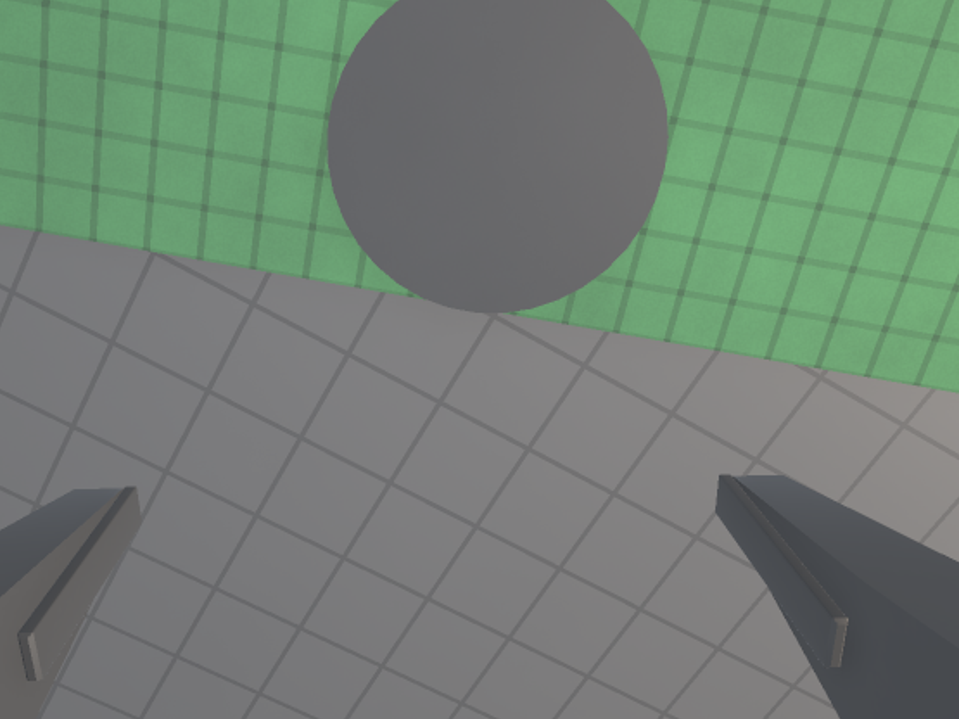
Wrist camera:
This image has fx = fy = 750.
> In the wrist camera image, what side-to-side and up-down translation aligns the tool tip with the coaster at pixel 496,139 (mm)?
That's 20 millimeters to the right and 44 millimeters up.
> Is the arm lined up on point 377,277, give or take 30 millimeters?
Yes
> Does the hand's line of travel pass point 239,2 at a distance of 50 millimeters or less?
No
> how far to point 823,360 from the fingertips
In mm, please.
The gap is 169 millimeters.
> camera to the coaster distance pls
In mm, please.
It's roughly 204 millimeters from the lens.
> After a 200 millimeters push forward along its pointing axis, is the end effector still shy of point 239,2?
No
